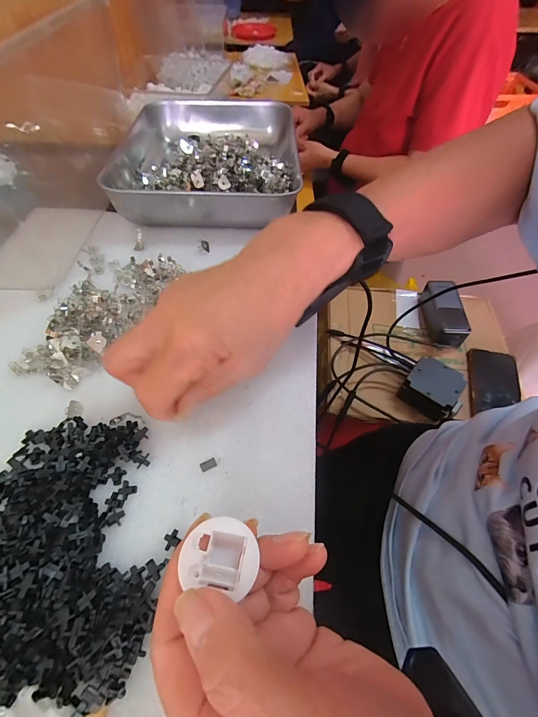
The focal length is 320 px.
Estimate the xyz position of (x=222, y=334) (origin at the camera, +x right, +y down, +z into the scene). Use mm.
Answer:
(-24, -12, 162)

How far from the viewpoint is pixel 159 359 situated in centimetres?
16.7

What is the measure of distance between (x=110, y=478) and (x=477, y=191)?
1.004 ft

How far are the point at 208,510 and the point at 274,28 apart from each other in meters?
2.376

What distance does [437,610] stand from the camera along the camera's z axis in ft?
0.797

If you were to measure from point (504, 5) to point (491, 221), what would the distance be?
73.9 centimetres

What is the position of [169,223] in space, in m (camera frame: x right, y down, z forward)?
(-0.104, -0.141, 0.334)

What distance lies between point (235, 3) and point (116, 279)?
2.445 metres

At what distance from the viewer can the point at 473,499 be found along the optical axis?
26.1cm

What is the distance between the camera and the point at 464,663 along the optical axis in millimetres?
223

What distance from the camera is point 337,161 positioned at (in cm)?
80.4

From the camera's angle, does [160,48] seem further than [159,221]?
Yes

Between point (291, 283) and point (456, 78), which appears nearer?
point (291, 283)

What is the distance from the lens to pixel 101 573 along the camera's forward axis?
0.170 m

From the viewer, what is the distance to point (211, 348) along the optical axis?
16.2 cm

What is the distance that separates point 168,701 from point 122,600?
0.206ft

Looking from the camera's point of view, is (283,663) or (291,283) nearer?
(283,663)

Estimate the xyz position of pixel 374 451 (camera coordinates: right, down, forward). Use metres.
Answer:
(0.148, 0.131, 0.450)

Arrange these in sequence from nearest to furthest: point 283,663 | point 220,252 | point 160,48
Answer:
point 283,663, point 220,252, point 160,48

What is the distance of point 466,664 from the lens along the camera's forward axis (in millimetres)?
221

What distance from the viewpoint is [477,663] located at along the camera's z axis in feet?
0.711

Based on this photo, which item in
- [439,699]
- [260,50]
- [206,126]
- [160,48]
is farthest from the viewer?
[260,50]

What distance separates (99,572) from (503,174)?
0.347 m
